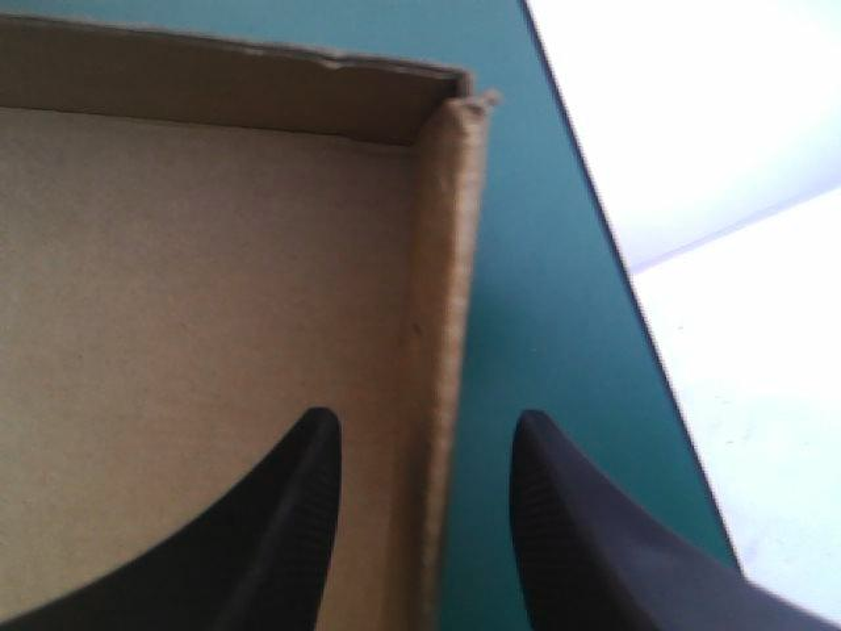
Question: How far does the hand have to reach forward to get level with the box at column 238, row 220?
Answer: 8.8 cm along the approach axis.

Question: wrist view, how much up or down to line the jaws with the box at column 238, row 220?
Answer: The box at column 238, row 220 is 2.2 cm up.

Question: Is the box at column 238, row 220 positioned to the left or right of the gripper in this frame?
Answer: Confirmed: left.

